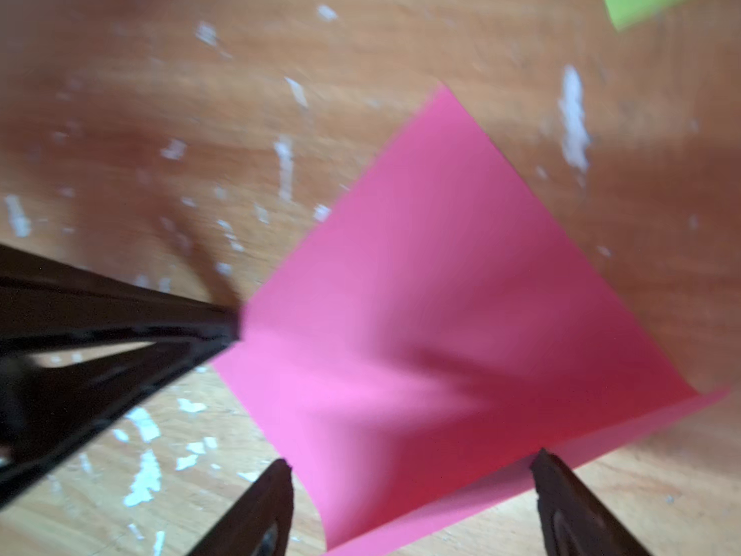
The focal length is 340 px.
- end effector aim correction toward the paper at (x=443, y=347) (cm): right 1.0; up 1.1
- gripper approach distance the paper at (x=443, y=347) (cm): 4.1
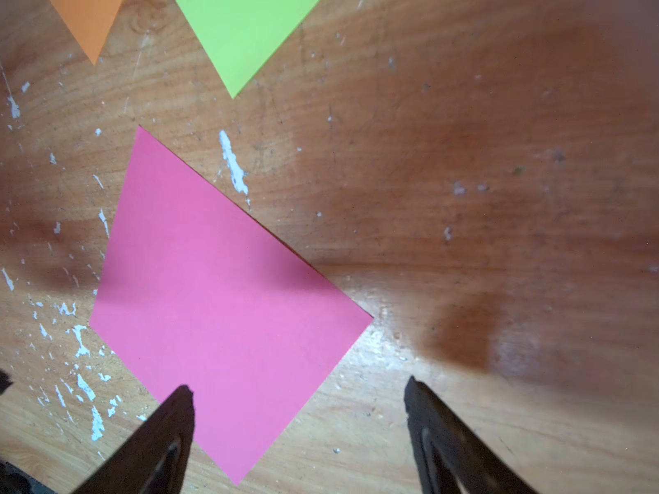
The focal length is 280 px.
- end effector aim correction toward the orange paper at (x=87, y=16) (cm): left 11.0; up 12.1
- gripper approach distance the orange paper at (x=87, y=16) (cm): 11.1
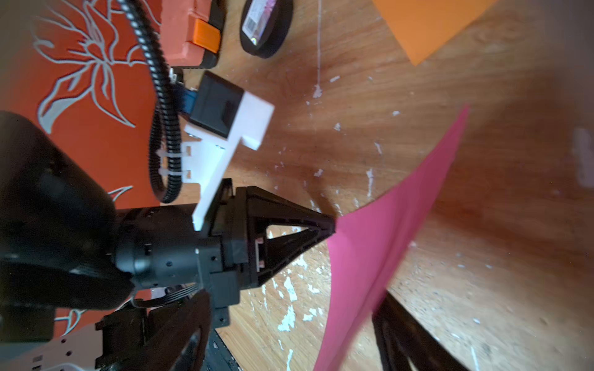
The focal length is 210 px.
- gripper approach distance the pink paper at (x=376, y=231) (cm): 6.8
